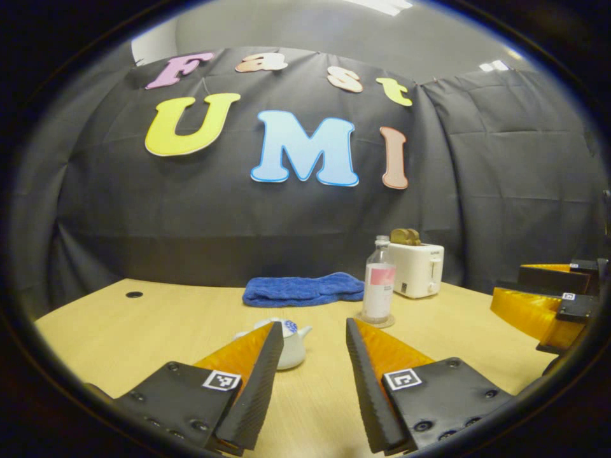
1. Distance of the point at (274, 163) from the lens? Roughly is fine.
The camera sees the point at (274, 163) at a depth of 637 millimetres.
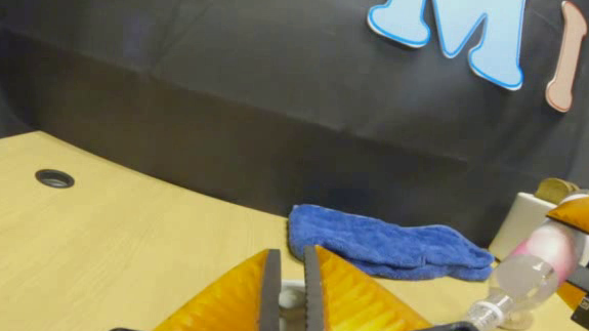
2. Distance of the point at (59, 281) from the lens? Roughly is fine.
The camera sees the point at (59, 281) at a depth of 205 millimetres.
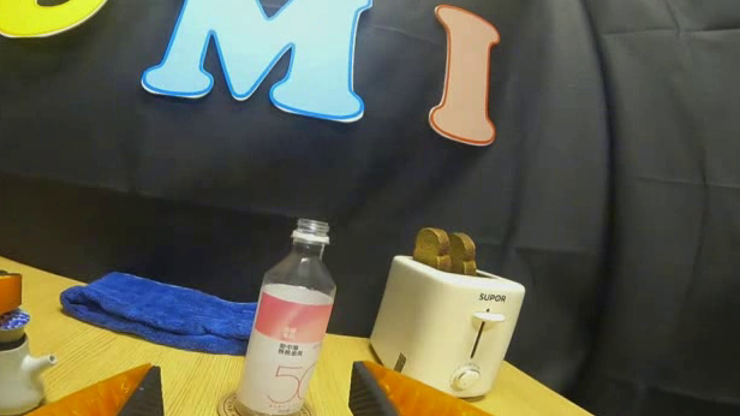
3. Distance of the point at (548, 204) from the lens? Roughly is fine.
The camera sees the point at (548, 204) at a depth of 665 millimetres.
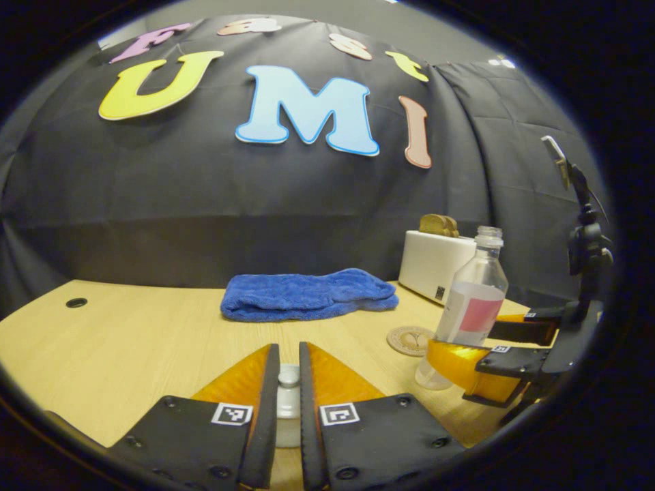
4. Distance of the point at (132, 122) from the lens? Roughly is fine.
The camera sees the point at (132, 122) at a depth of 281 millimetres.
